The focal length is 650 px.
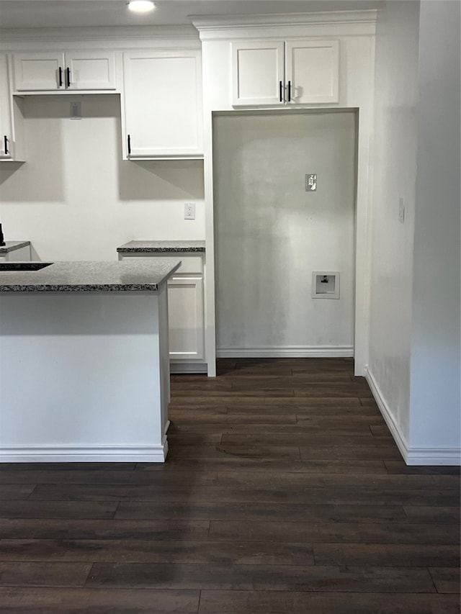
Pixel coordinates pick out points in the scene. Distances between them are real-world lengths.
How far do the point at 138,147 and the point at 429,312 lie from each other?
2441 mm

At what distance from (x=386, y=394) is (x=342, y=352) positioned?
124 cm

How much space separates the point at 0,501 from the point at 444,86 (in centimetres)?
254

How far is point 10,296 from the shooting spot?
2.92m

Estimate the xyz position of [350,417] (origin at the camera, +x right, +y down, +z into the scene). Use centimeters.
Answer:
(66, 61, 360)

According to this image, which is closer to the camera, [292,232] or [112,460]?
[112,460]

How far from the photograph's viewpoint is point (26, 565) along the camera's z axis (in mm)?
2234

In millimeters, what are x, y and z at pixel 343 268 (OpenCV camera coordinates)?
(815, -281, 4703)

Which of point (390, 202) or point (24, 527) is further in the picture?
point (390, 202)

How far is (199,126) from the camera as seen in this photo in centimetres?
440

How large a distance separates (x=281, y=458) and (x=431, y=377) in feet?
2.60

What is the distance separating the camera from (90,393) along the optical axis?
9.86ft

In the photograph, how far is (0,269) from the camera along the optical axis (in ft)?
11.5

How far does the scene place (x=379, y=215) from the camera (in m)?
3.87

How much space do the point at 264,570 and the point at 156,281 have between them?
4.14ft

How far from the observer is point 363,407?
148 inches

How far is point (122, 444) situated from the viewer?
304 cm

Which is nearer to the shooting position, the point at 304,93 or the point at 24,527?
the point at 24,527

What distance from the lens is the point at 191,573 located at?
2.18m

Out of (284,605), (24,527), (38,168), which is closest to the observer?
(284,605)

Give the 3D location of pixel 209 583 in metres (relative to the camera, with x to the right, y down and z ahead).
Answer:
(-0.07, 0.90, 2.12)

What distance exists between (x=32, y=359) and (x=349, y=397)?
1.91 metres

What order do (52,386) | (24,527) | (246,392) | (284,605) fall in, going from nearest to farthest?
(284,605) < (24,527) < (52,386) < (246,392)
